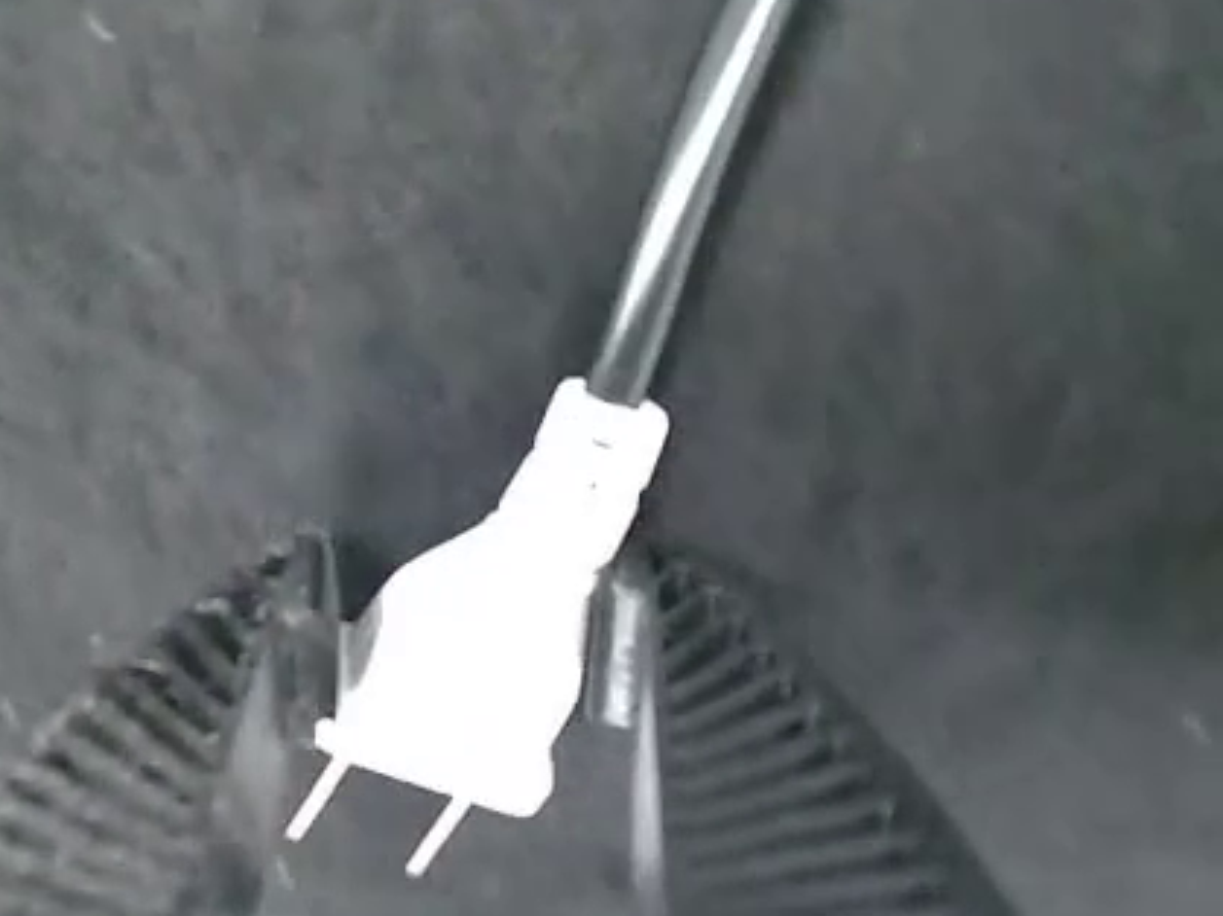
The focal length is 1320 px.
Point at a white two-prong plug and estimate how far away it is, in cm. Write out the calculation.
Location: (462, 692)
Edges: (383, 592), (583, 657)
Size in pixels = sqrt((583 - 383)^2 + (657 - 592)^2) = 210 px
True size: about 1.8 cm
Depth = focal length * true size / size in pixels = 1320 * 1.8 / 210 = 11.3 cm
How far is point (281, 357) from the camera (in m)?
0.112
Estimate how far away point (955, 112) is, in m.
0.101
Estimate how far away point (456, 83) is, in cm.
10.2
